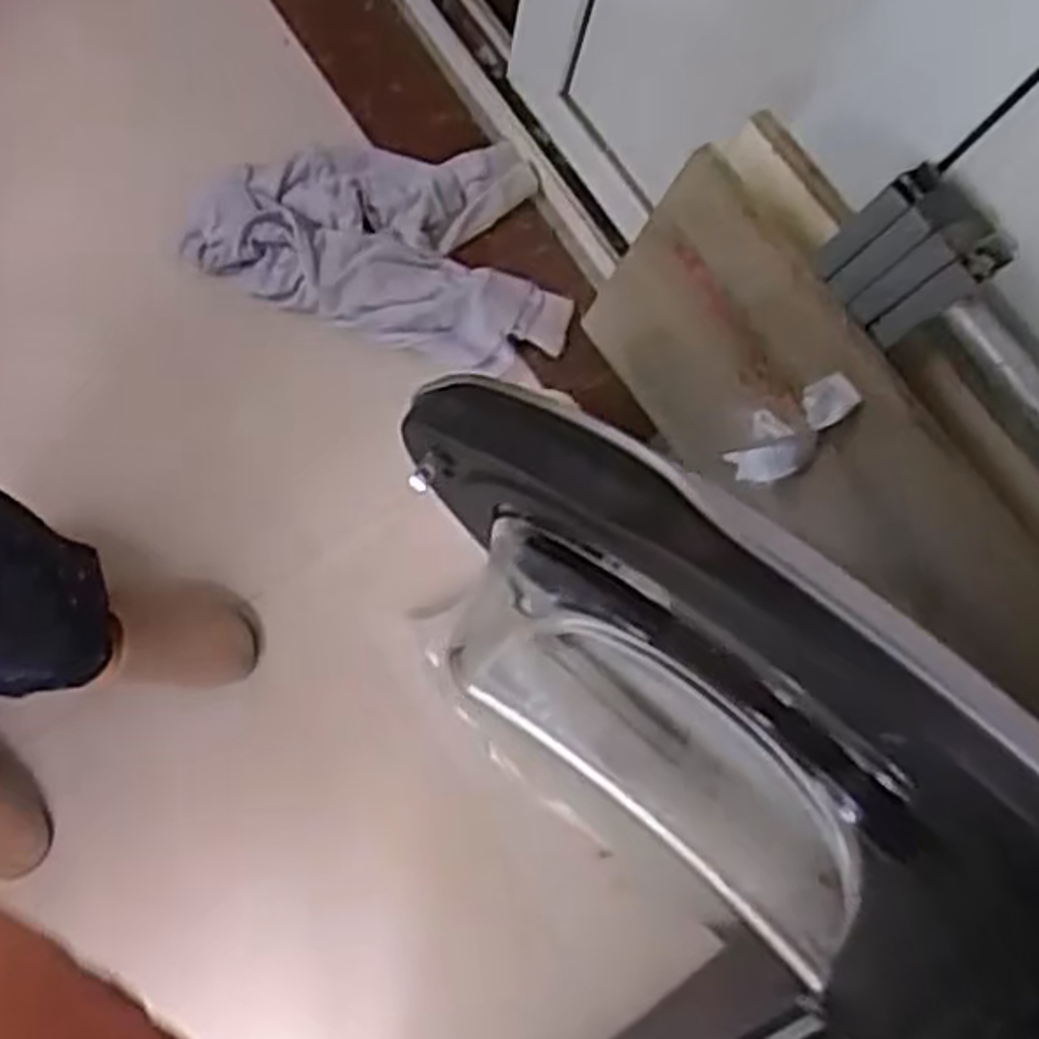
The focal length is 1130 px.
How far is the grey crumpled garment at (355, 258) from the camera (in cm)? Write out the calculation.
Endpoints: (182, 243), (574, 313)
Actual size ≈ 43.5 cm
Apparent size = √((574 − 182)² + (313 − 243)²) = 398 px
Depth = focal length × actual size / apparent size = 1130 × 43.5 / 398 = 123.5 cm
